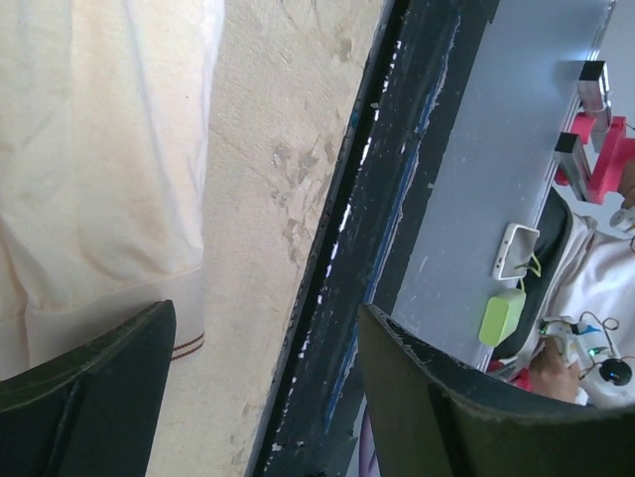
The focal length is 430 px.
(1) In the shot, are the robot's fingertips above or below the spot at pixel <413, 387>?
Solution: above
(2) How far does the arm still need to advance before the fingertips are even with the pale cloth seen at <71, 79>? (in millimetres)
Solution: 34
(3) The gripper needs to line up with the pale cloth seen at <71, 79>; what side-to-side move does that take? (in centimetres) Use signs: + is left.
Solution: +5.4
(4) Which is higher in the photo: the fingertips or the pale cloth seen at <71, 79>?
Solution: the pale cloth seen at <71, 79>
